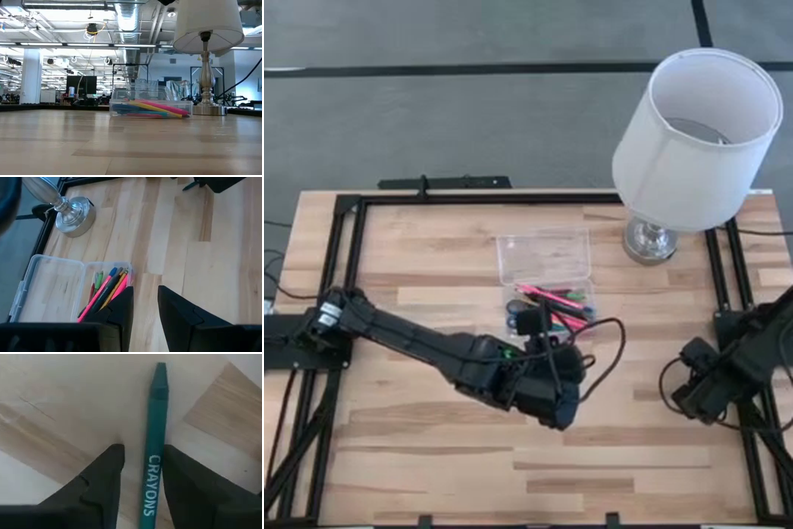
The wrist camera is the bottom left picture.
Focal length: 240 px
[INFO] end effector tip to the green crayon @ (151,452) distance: 0.4 in.
